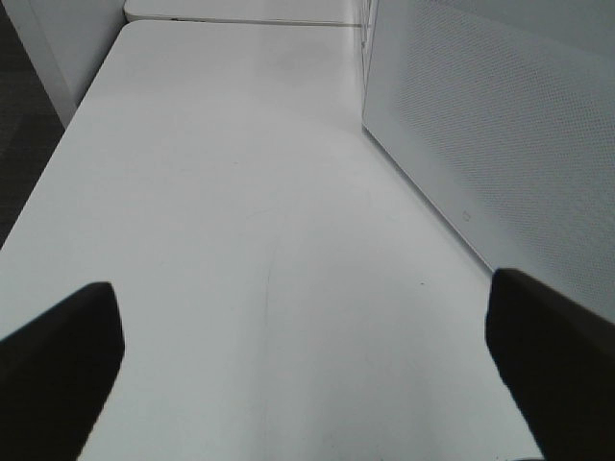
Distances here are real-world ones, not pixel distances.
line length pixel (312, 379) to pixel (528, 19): 28.3 cm
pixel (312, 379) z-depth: 35.6 cm
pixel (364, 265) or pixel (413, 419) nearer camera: Pixel (413, 419)
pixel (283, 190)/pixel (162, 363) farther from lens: Pixel (283, 190)
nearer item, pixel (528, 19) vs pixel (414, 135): Pixel (528, 19)
